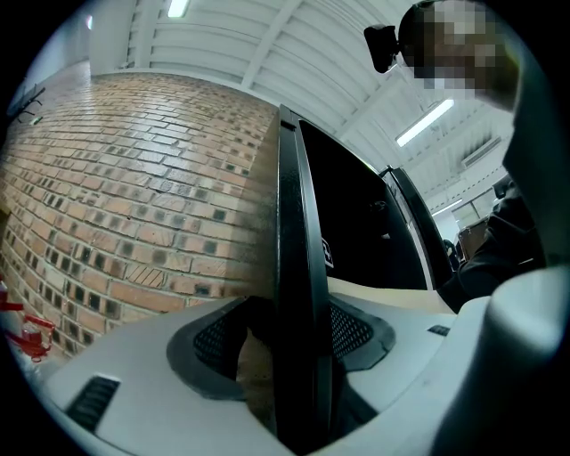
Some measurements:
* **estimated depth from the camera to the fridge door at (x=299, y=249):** 3.6 in.
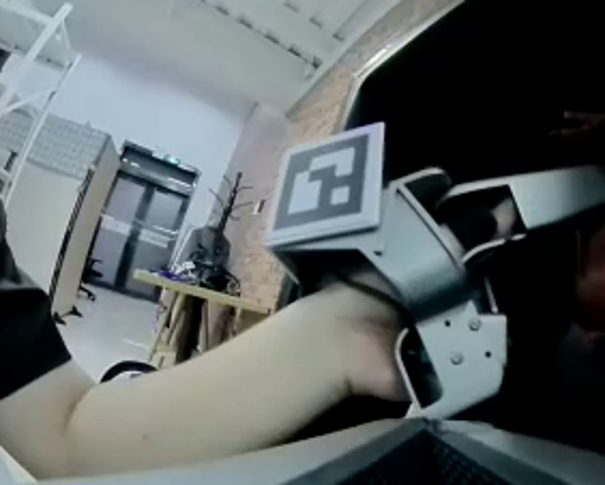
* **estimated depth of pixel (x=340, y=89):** 72.5 in.
